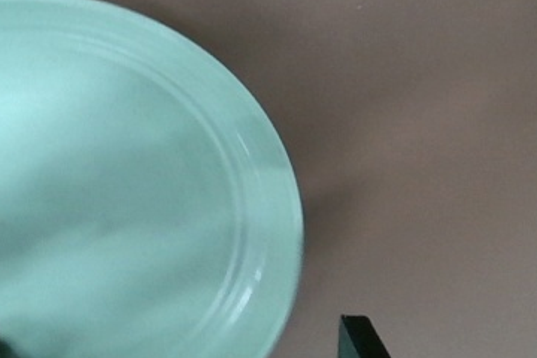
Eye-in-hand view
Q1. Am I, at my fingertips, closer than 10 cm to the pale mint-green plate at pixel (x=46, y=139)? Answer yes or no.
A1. Yes

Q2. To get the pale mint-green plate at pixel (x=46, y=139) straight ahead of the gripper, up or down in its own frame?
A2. Up

